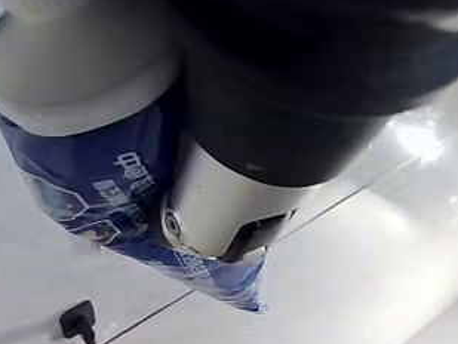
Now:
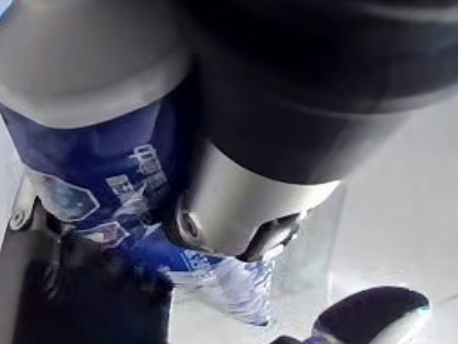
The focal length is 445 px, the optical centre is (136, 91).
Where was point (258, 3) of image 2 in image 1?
on the gripper
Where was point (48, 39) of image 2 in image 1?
moved
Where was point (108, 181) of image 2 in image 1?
on the gripper
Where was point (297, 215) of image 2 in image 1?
on the gripper
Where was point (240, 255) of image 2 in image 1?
on the gripper
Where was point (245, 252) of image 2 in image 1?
on the gripper
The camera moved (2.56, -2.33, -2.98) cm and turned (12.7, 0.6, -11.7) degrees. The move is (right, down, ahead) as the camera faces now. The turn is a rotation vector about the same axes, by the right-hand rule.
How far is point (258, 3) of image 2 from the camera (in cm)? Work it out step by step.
In image 1: it moves with the camera, so can't triangulate
Depth ≈ 5.7 cm
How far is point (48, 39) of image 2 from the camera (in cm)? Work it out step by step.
In image 1: it moved, so can't triangulate
Depth ≈ 7.9 cm
